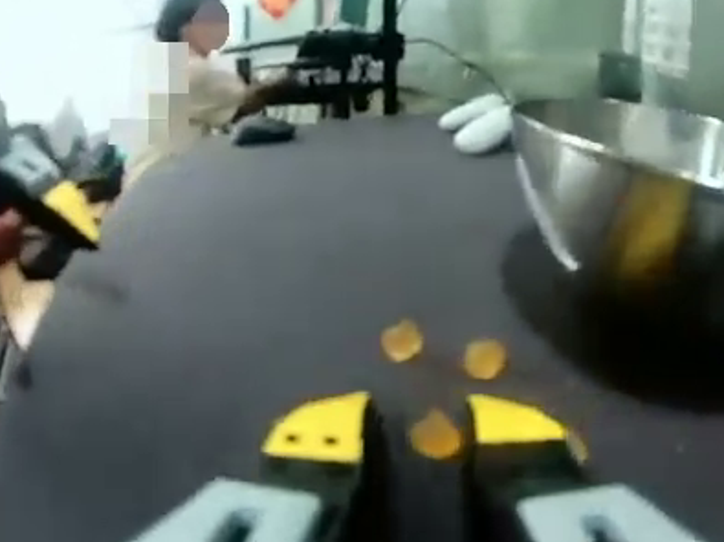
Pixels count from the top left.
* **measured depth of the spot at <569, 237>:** 0.116 m
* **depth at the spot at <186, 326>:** 0.175 m
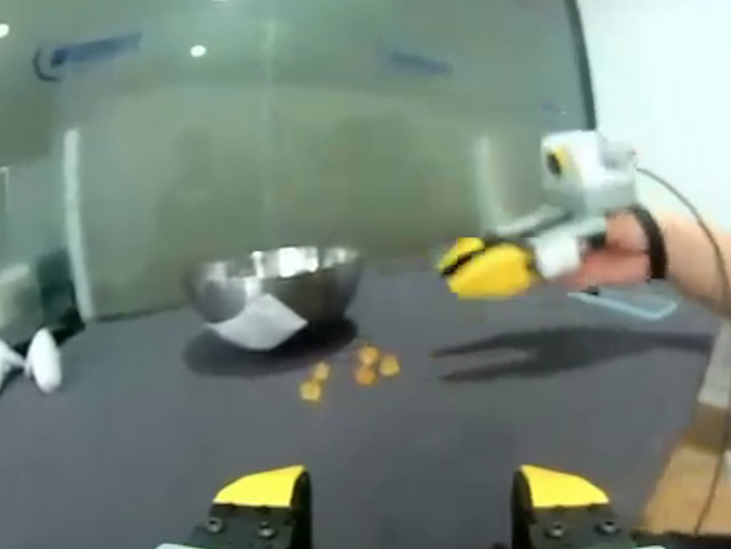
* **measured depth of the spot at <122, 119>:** 0.537 m
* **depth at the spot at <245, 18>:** 0.608 m
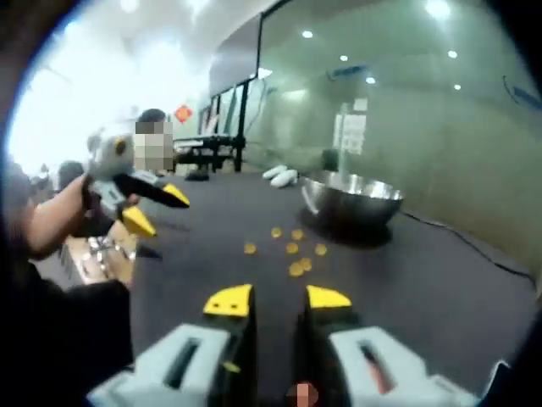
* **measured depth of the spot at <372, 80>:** 0.504 m
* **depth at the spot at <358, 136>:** 0.632 m
